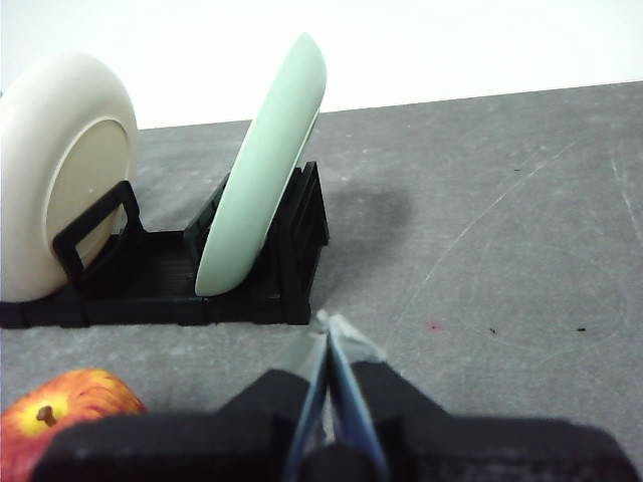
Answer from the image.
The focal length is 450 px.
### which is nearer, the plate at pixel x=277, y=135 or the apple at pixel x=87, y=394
the apple

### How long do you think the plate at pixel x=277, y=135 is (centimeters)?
17.5 centimeters

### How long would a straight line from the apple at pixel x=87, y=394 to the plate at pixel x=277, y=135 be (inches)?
6.2 inches

